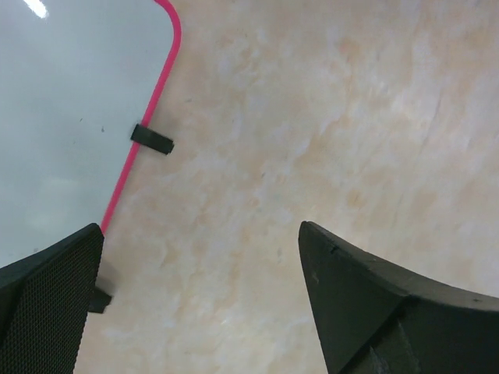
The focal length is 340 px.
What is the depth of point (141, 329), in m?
0.303
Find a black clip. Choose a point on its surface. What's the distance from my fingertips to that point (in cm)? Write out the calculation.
Where the fingertips would meet: at (200, 231), depth ≈ 14.9 cm
Black clip: at (145, 136), depth ≈ 24.8 cm
Forward = object depth − fingertip depth = 24.8 − 14.9 = 9.9 cm
Right of the fingertips ≈ -4.1 cm
Down from the fingertips ≈ -5.6 cm
Straight-line distance = √(forward² + right² + down²) = √(9.9² + (-4.1)² + (-5.6)²) = 12.1 cm
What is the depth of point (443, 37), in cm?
23.7
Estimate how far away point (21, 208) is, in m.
0.246
